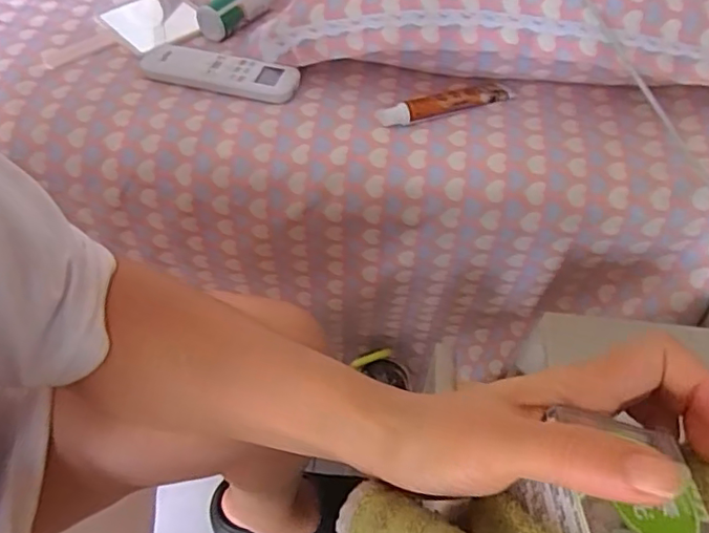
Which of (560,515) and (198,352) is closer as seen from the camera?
(560,515)

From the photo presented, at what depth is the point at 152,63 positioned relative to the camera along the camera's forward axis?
533 mm

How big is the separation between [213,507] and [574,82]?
2.028 feet

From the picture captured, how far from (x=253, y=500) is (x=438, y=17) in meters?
0.530

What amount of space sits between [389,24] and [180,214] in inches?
9.12

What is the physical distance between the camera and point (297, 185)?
477 millimetres

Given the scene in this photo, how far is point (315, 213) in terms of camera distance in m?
0.483

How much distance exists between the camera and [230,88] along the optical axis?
512 millimetres

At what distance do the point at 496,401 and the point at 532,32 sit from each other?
1.153 feet

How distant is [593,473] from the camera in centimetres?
17.4

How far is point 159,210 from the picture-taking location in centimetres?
50.4

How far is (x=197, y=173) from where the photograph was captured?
1.582 ft

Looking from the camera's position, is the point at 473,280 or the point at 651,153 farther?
the point at 473,280

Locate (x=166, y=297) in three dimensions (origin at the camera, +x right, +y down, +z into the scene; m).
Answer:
(-0.102, 0.017, 0.321)

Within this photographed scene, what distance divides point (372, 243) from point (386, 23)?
0.178m

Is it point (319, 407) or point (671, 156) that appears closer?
point (319, 407)

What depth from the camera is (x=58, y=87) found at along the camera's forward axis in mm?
515

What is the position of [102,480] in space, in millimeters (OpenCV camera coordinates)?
(-173, 146, 407)

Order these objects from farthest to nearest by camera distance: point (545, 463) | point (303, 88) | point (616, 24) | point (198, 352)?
1. point (303, 88)
2. point (616, 24)
3. point (198, 352)
4. point (545, 463)

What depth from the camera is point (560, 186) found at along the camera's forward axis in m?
0.459

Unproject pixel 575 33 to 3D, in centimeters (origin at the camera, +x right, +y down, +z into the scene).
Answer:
(17.0, -18.0, 45.7)

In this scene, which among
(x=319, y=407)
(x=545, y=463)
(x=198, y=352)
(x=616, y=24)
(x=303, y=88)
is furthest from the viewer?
(x=303, y=88)
